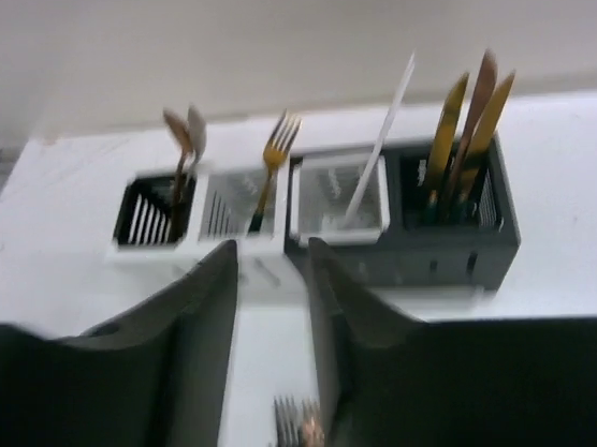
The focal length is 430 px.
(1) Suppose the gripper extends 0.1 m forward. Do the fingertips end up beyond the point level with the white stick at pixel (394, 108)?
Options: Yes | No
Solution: No
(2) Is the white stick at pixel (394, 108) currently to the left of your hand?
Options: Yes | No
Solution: No
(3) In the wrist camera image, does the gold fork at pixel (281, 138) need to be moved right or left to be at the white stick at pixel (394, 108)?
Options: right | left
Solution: right
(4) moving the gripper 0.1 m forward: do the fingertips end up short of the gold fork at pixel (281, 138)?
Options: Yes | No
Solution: Yes
